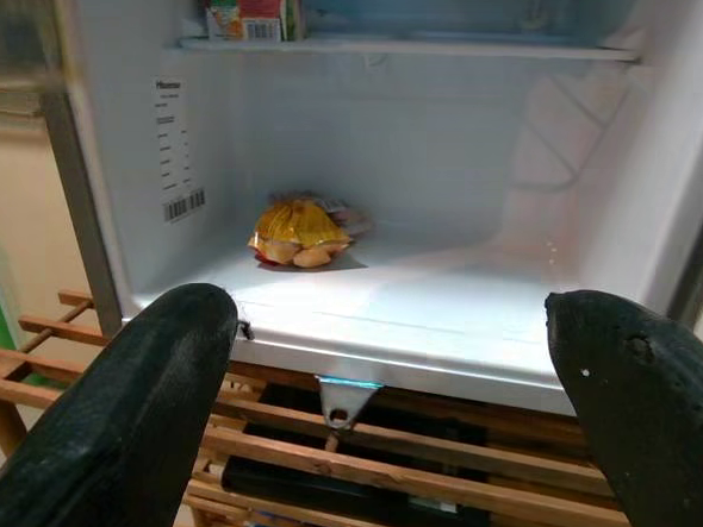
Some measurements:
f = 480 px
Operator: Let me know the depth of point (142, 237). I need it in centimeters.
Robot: 38.1cm, roughly.
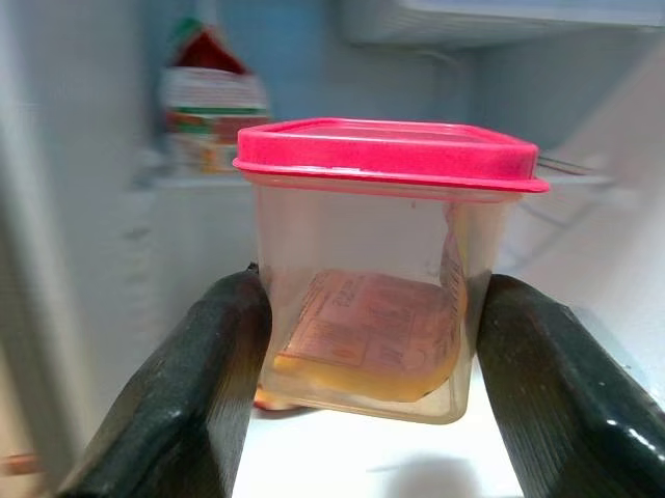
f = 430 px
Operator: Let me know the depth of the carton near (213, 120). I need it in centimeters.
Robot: 28.2cm, roughly.
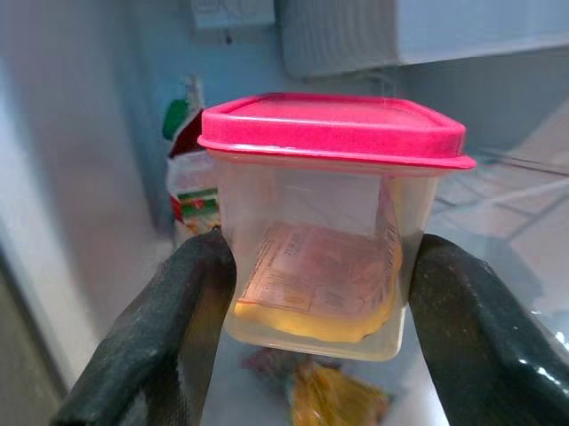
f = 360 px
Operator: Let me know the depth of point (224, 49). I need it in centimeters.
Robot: 38.2cm, roughly.
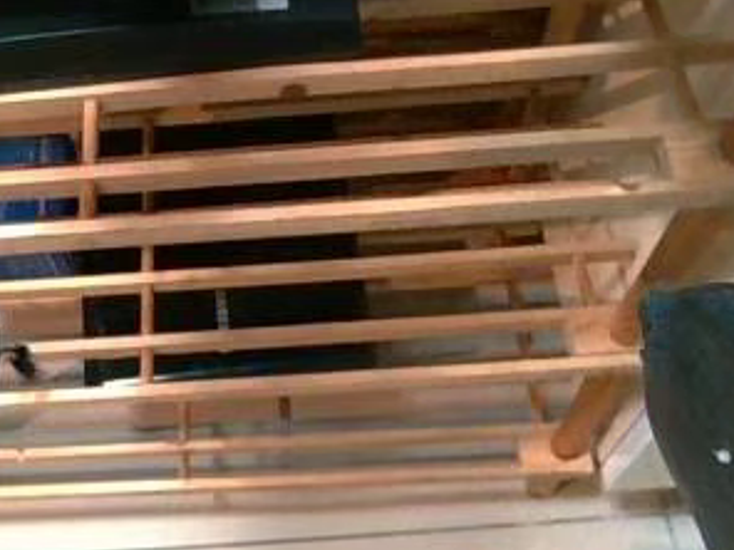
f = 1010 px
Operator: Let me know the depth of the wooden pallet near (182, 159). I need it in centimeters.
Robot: 43.0cm, roughly.
